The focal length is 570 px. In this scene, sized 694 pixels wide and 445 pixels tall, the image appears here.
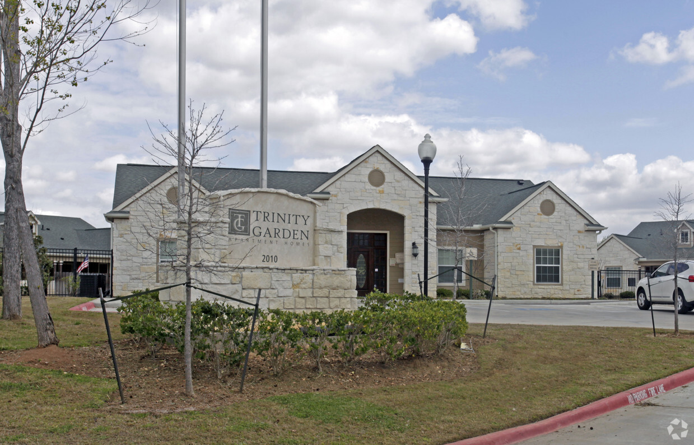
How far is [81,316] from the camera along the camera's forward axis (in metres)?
12.6

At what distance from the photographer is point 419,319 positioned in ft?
27.7

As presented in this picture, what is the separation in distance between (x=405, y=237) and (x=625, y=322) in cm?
1062

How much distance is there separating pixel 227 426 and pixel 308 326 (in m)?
2.40

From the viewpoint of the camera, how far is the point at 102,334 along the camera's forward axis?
33.2 ft

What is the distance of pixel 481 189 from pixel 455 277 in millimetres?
10100

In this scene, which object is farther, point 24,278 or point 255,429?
point 24,278

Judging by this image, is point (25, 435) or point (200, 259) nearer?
point (25, 435)

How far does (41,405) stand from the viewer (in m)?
5.96

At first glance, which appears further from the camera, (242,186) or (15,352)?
(242,186)

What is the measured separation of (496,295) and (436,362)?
59.6 feet

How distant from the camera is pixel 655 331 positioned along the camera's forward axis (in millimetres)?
12414

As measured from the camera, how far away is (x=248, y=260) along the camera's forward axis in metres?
11.0

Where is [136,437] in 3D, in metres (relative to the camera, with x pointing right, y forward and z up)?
(-1.89, 5.16, -1.94)

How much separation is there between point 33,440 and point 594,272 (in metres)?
26.6

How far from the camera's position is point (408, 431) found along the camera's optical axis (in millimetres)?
5809

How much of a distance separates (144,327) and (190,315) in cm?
168

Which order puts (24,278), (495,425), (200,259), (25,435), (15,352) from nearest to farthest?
(25,435) < (495,425) < (15,352) < (200,259) < (24,278)

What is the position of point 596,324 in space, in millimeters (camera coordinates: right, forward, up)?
(6407, 14711, -2613)

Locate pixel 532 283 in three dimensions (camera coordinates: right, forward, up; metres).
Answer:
(8.61, 26.50, -2.81)

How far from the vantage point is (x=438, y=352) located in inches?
356

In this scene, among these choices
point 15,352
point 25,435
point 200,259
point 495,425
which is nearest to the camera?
point 25,435

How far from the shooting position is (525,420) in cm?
643
